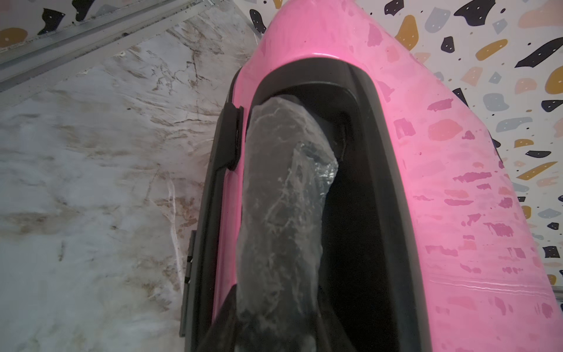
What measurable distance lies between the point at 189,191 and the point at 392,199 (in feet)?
0.797

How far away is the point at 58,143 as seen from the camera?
20.8cm

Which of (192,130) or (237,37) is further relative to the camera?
(237,37)

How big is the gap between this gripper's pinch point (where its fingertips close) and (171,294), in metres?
0.191

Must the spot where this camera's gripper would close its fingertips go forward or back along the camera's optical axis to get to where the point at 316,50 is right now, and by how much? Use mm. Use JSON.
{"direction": "forward", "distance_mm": 30}

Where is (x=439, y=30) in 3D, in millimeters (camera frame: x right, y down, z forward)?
(265, -232, 324)

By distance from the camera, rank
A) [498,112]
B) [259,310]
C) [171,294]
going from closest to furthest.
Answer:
[259,310], [171,294], [498,112]

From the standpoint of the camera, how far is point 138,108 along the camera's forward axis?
10.17 inches

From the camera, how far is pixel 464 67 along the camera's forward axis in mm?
341

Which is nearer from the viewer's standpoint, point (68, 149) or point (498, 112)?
point (68, 149)

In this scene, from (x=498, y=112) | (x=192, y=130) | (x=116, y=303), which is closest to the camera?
(x=116, y=303)

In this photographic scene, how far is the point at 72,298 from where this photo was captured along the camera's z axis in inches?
7.26

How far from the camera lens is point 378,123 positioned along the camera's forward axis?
0.109 meters

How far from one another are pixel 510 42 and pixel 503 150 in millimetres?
200

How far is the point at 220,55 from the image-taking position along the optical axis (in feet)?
1.162

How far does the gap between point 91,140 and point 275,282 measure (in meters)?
0.275

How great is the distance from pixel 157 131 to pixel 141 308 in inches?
7.72

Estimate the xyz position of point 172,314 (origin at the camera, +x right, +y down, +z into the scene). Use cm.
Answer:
(-11.8, 13.9, 22.0)

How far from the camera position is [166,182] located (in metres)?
0.252

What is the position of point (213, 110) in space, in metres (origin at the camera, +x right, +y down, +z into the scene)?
(-0.104, -0.107, 0.317)

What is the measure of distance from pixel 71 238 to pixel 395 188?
0.284 metres

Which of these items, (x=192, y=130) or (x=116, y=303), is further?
(x=192, y=130)

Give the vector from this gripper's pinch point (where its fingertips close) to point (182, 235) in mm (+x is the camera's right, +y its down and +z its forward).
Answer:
(-119, 12, 151)

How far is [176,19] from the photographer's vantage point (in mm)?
326

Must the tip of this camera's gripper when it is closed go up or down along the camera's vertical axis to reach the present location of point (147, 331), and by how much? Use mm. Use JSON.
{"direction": "down", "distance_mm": 96}

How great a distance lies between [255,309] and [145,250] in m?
0.218

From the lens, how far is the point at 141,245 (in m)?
0.222
